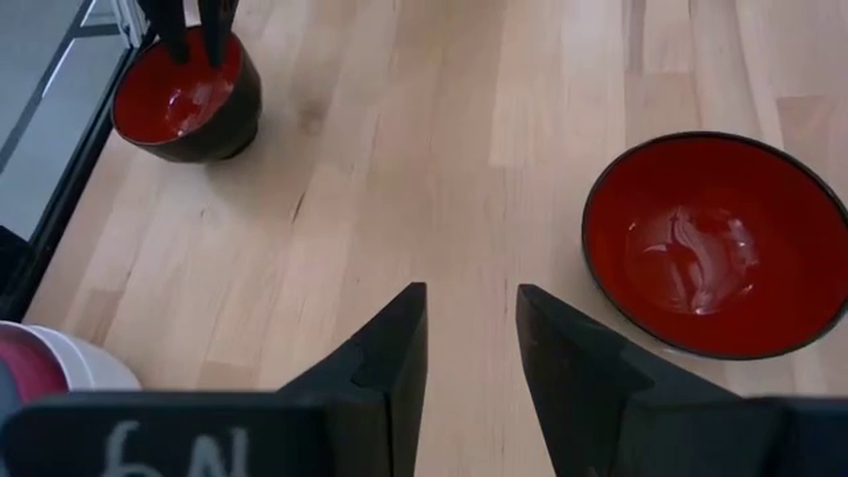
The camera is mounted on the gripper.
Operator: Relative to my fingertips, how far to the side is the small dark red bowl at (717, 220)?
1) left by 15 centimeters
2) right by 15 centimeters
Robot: 2
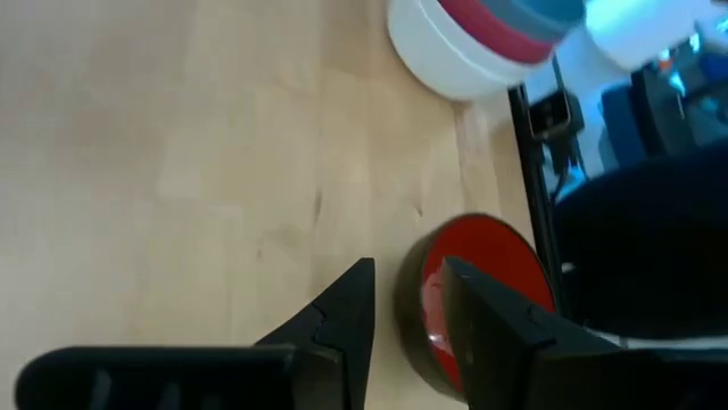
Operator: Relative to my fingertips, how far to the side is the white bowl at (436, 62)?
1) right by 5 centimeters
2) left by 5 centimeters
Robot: 1
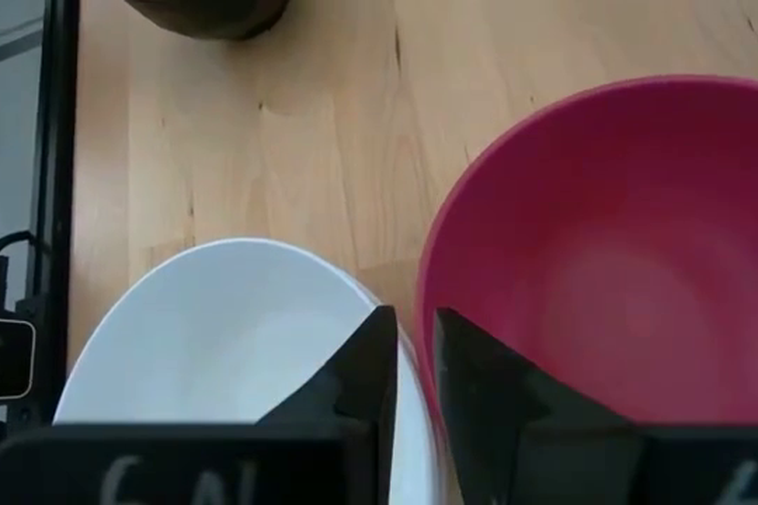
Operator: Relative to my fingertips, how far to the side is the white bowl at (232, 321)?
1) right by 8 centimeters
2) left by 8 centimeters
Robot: 2
